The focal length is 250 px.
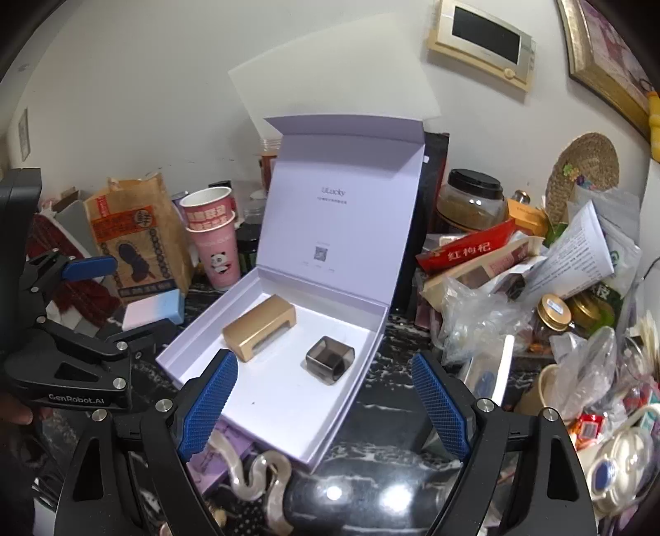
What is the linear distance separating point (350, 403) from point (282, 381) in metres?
0.090

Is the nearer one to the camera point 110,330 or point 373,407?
point 373,407

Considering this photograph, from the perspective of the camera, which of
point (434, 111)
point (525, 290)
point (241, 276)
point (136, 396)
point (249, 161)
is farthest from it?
point (249, 161)

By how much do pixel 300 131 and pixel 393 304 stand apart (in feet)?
1.023

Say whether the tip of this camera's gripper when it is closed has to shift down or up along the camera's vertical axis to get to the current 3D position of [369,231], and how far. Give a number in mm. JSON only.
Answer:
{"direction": "up", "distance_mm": 103}

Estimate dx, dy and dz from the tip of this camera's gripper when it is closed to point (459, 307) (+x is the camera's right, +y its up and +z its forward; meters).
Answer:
(0.142, 0.009, 0.114)

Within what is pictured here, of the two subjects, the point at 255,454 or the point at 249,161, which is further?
the point at 249,161

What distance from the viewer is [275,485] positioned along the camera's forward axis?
0.174m

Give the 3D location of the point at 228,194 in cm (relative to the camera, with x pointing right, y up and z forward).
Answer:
(-15.2, 13.7, 36.4)

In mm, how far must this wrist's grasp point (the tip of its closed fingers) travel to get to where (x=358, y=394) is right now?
197

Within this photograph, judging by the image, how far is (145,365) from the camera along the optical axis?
310mm

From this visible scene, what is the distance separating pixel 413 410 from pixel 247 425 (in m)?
0.200

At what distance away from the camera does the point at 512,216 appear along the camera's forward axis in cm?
37.0

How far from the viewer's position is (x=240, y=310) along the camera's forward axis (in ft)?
1.293

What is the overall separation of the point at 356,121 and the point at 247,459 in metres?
0.423

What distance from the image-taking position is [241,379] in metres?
0.304

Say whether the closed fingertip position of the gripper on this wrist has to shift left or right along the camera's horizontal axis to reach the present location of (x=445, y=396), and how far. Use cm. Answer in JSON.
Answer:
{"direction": "right", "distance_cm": 4.3}

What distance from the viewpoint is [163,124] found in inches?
20.15

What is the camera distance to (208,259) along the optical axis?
400 mm

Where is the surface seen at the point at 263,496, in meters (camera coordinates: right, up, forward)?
(-0.061, -0.212, 0.179)

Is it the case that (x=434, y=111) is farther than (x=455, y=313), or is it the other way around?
(x=434, y=111)

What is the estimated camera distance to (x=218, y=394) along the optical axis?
0.090m

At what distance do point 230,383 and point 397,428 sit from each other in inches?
9.09

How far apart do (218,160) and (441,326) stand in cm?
62.6

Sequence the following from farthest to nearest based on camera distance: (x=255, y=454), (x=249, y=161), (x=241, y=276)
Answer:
(x=249, y=161) → (x=241, y=276) → (x=255, y=454)

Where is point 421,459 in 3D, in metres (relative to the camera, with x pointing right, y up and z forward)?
(0.107, -0.198, 0.218)

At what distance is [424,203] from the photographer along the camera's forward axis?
0.295 m
